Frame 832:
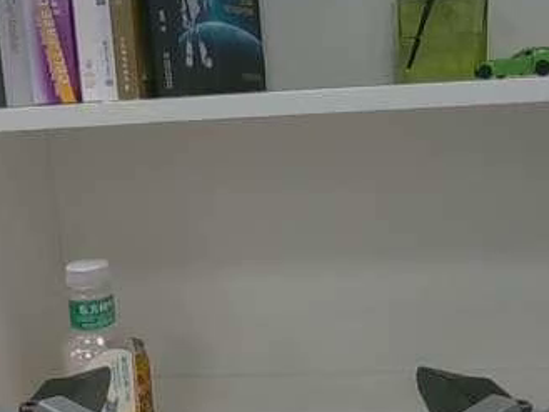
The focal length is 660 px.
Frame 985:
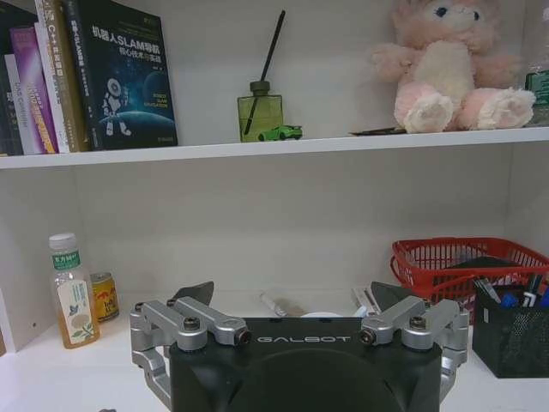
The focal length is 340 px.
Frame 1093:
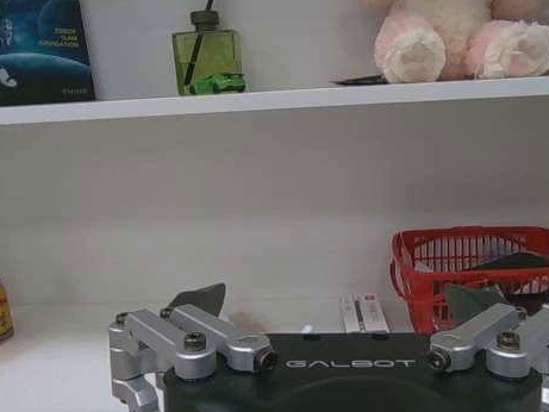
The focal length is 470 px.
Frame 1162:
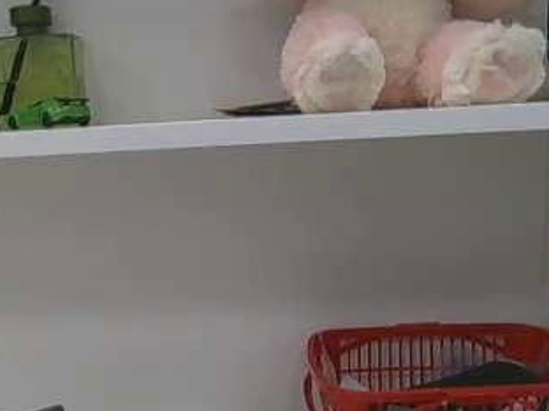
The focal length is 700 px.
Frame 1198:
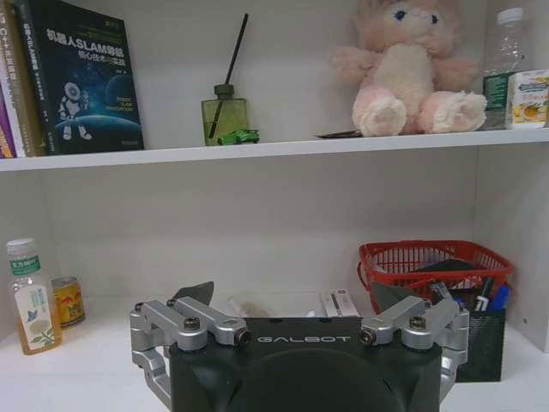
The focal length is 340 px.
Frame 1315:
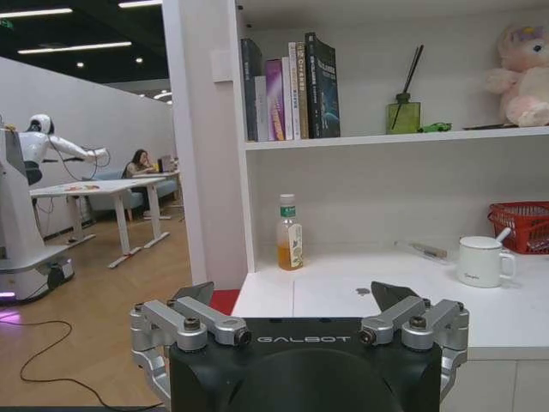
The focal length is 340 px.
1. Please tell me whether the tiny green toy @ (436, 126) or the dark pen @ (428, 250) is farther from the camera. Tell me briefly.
The dark pen, by depth.
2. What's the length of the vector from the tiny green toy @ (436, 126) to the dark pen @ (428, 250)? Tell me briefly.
~34.4 cm
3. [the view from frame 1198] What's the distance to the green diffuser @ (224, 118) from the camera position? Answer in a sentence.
I'd say 64.1 cm.
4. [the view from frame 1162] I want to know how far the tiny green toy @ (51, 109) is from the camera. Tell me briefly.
48.1 cm or so.
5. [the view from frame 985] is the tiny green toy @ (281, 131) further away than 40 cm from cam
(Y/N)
Y.
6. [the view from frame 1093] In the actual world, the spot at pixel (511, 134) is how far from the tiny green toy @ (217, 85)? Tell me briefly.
approx 42.9 cm
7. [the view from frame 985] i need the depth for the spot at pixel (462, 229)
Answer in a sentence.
I'd estimate 70.2 cm.
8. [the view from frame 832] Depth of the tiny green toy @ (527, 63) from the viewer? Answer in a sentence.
The camera is 50.8 cm from the tiny green toy @ (527, 63).
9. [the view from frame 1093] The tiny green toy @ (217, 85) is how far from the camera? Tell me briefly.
50.1 cm from the camera.
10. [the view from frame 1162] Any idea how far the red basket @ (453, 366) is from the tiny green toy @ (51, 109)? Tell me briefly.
Just about 47.4 cm.
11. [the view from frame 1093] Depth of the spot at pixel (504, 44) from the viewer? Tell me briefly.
44.9 cm or so.
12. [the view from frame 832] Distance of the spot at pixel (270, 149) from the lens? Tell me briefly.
Maybe 72.1 cm.
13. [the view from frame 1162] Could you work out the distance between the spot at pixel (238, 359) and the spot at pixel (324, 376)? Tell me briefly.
~15.0 cm
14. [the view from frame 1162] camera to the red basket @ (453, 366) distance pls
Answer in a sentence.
I'd say 72.1 cm.
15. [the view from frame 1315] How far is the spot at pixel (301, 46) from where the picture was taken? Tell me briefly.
Estimated at 75.4 cm.
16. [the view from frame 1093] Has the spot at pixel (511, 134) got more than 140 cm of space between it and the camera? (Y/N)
N.
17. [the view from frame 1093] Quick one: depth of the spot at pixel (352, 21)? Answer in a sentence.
It's roughly 63.6 cm from the lens.
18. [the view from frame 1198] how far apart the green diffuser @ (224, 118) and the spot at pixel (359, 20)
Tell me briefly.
Straight line: 29.7 cm.
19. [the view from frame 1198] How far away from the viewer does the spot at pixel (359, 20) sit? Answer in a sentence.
The depth is 58.9 cm.
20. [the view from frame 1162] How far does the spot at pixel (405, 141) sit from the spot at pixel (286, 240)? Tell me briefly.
Looks like 14.9 cm.
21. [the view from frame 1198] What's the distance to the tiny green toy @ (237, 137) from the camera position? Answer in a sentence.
The camera is 49.2 cm from the tiny green toy @ (237, 137).
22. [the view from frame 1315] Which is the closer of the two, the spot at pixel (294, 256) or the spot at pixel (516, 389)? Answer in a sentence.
I'd say the spot at pixel (516, 389).
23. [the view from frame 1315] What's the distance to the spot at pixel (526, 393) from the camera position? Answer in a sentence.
The camera is 53.5 cm from the spot at pixel (526, 393).
